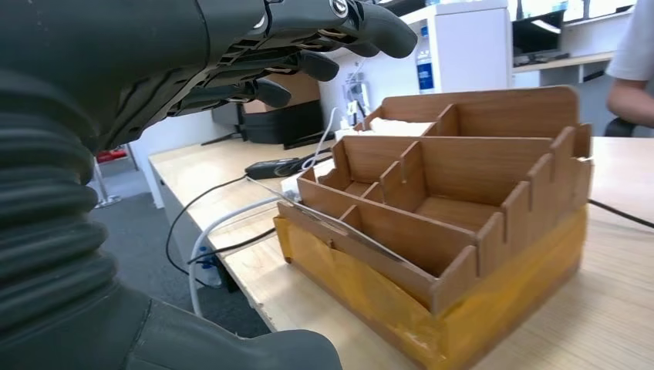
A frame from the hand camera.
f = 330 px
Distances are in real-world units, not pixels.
Kindly provide the distance between the point at (506, 112) and the point at (523, 93).
1.9 cm
Quick one: depth of the point at (523, 93)?
24.9 cm
What is the depth value of the point at (506, 112)?
26.3 cm
